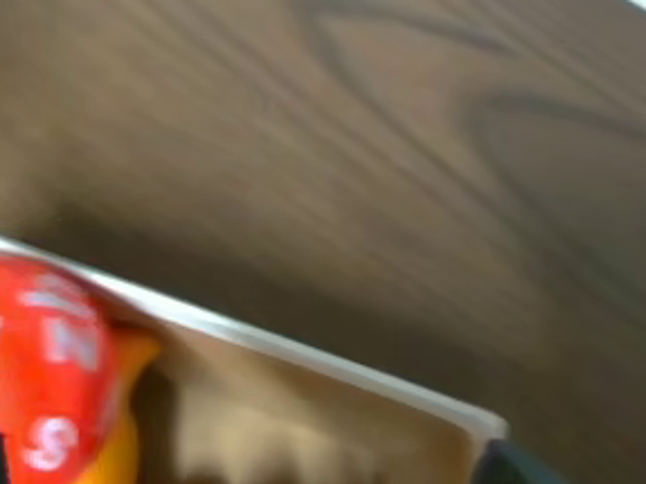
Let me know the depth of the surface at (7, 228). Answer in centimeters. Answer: Approximately 28 cm.
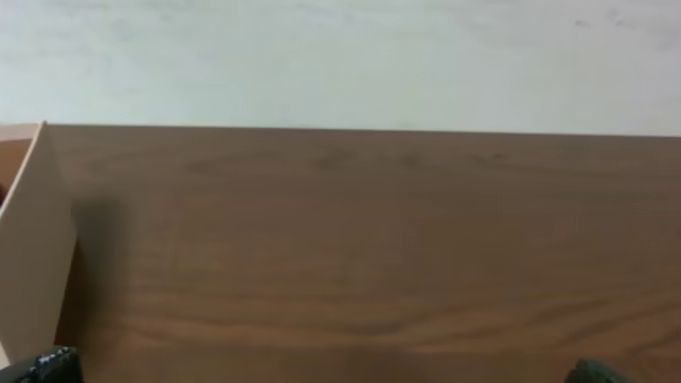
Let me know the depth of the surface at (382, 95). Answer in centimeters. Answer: Approximately 60 cm.
